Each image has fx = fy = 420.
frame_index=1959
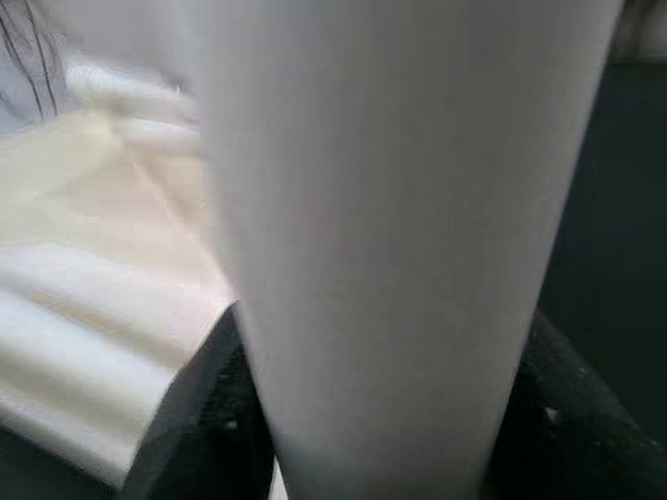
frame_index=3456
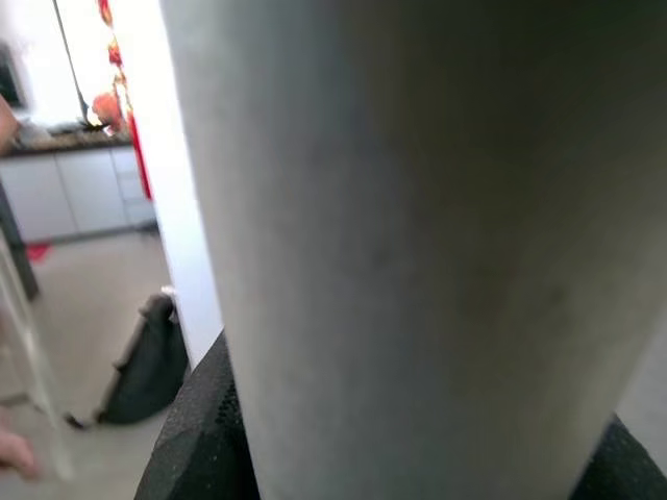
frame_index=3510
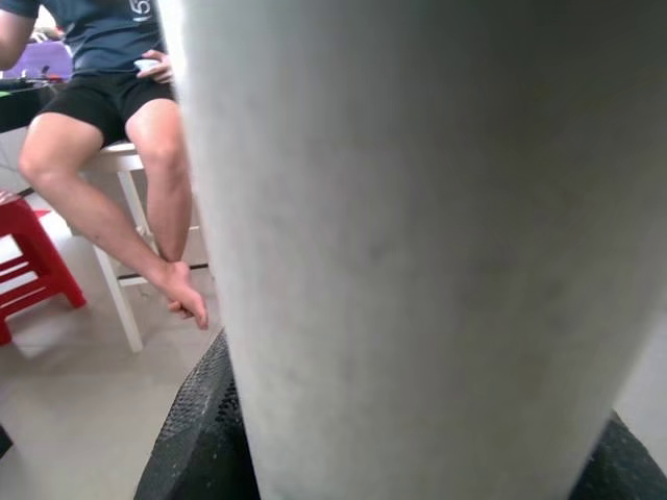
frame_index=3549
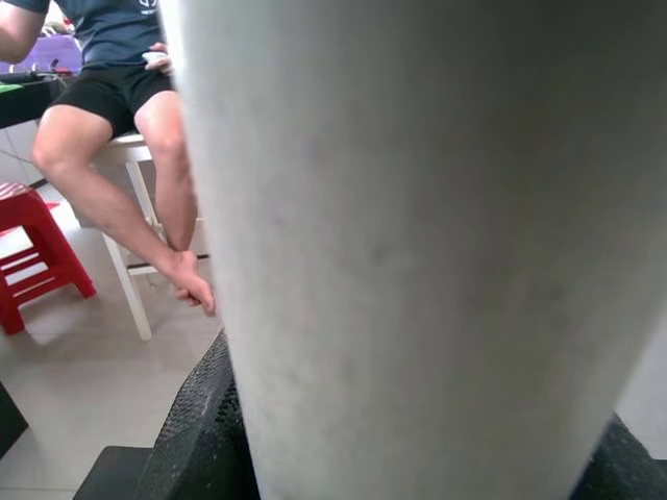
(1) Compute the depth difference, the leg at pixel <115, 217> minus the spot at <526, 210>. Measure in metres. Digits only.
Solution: 1.005
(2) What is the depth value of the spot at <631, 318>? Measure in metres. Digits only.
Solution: 0.055
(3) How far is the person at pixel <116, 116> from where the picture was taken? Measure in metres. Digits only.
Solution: 1.057
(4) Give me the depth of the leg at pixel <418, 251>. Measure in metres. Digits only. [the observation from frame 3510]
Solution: 0.049
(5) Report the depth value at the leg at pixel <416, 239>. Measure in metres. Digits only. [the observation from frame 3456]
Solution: 0.046
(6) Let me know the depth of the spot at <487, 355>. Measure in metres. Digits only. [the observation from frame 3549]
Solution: 0.052
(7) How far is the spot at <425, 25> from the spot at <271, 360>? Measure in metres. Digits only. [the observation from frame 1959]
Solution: 0.044
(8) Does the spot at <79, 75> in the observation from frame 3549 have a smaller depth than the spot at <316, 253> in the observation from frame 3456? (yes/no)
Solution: No
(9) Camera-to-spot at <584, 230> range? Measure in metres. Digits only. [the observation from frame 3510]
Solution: 0.048
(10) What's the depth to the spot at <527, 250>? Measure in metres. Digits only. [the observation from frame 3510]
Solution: 0.048
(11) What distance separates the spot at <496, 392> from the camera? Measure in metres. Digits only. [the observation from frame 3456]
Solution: 0.053
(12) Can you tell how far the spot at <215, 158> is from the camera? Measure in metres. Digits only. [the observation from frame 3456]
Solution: 0.054
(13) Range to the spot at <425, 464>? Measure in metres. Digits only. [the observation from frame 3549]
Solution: 0.060
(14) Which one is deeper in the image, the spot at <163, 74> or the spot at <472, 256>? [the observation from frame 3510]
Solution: spot at <163, 74>
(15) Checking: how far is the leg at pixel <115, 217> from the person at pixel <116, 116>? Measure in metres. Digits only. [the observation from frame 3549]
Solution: 0.256
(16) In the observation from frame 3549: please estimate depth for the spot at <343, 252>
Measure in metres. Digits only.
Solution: 0.050
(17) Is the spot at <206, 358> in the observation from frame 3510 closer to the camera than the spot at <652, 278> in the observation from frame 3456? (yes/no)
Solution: No
